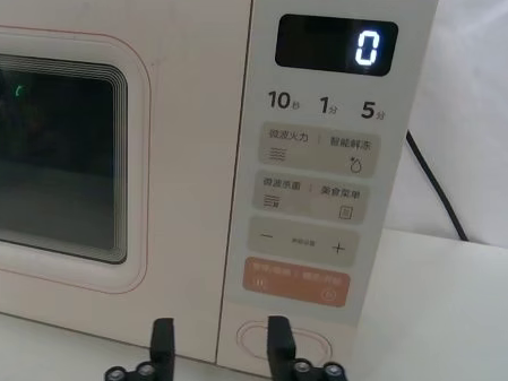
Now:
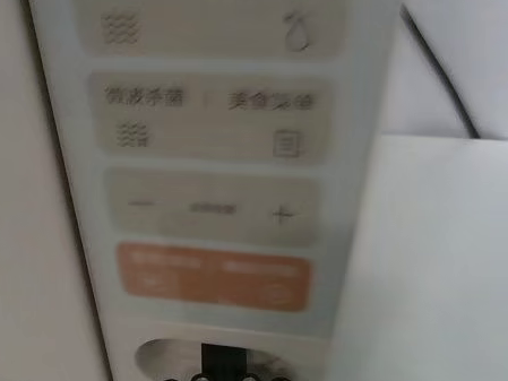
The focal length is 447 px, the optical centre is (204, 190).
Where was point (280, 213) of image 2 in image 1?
[337, 247]
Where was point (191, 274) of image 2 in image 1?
[284, 278]
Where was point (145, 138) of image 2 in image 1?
[277, 203]
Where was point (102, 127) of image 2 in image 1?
[257, 195]
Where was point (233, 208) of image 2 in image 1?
[314, 242]
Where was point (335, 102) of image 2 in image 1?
[369, 196]
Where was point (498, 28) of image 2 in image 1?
[479, 162]
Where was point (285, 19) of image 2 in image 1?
[351, 159]
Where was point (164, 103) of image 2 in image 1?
[290, 187]
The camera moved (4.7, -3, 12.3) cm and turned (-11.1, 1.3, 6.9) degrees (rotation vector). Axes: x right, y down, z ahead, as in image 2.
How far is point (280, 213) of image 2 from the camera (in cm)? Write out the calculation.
Match in image 1: (337, 247)
Lens distortion: small
Without the rotation = (337, 247) rotated by (11.1, -1.3, -6.9) degrees = (326, 145)
Parallax in y = 145 - 213 = -68 px
Pixels from centre = 145 - 190 = -45 px
Depth = (focal length * move down - pixels from centre * move ahead) / parallax = (447 * (-3) - (-45) * 12.3) / (-68) = (-1341 - (-553.5)) / (-68) = -787.5 / (-68) = 11.6 cm
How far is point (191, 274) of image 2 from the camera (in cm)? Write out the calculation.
Match in image 1: (284, 278)
Lens distortion: small
Without the rotation = (284, 278) rotated by (11.1, -1.3, -6.9) degrees = (277, 181)
Parallax in y = 181 - 274 = -93 px
Pixels from centre = 181 - 190 = -9 px
Depth = (focal length * move down - pixels from centre * move ahead) / parallax = (447 * (-3) - (-9) * 12.3) / (-93) = (-1341 - (-110.7)) / (-93) = -1230.3 / (-93) = 13.2 cm
